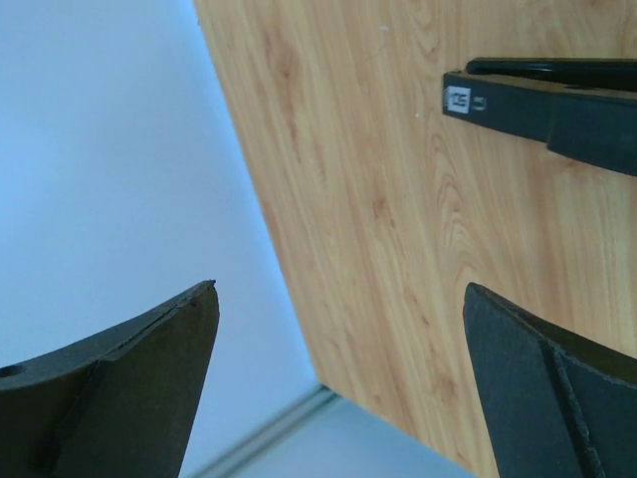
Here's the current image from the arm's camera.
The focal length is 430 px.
Of the surface at column 2, row 219 and the surface at column 416, row 226, the one farther from the camera is the surface at column 2, row 219.
Of the surface at column 176, row 74 and the surface at column 53, row 379, the shallower in depth is the surface at column 53, row 379.
Of the surface at column 561, row 150 and the surface at column 492, row 278, the one farther from the camera is the surface at column 492, row 278.
The surface at column 577, row 93 appears at a camera distance of 16.5cm.
Measured in 3D, the distance from the surface at column 492, row 278 to the surface at column 2, row 219 is 48.4cm.
